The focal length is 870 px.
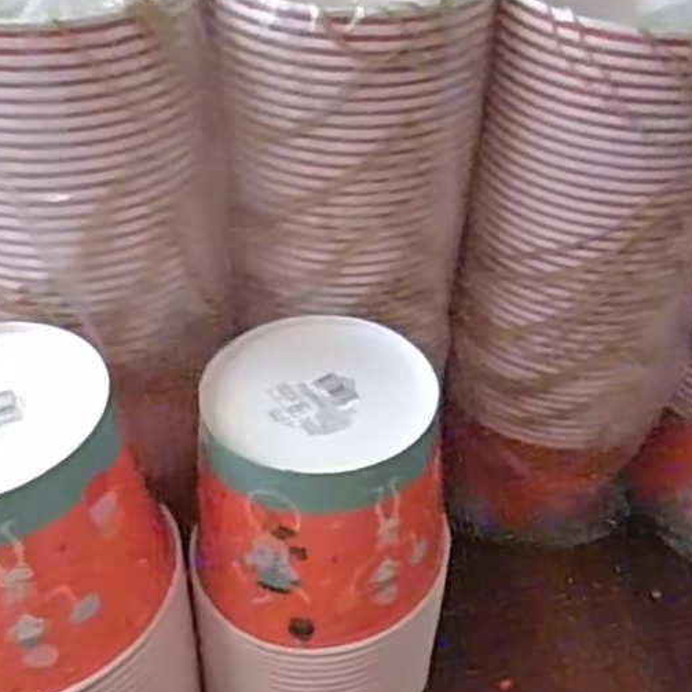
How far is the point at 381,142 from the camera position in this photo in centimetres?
47.3

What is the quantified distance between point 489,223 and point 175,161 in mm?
200

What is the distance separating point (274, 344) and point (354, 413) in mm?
72

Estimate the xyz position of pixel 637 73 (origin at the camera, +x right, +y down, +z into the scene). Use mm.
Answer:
(152, -142, 450)

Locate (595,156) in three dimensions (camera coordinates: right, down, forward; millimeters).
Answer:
(140, -107, 486)

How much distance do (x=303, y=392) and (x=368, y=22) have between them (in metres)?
0.198

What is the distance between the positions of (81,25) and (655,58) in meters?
0.281

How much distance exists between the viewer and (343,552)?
18.12 inches

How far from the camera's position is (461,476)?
667 mm

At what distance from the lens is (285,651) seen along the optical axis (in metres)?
0.502

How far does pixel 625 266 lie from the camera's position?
0.522 m

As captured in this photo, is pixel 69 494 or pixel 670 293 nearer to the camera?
pixel 69 494

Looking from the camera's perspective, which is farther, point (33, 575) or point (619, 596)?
point (619, 596)

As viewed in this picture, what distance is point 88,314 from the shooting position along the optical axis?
1.564 feet

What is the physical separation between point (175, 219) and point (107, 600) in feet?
0.668

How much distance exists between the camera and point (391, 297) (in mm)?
539

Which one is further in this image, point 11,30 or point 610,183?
point 610,183

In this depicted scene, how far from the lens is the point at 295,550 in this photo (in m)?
0.457

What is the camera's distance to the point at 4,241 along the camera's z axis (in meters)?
0.471

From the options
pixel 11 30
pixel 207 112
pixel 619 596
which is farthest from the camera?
pixel 619 596

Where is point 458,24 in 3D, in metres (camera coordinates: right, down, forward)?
(0.058, -0.165, 0.448)

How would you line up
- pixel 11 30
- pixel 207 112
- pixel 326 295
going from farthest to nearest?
pixel 326 295, pixel 207 112, pixel 11 30

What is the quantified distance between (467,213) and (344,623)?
0.264m
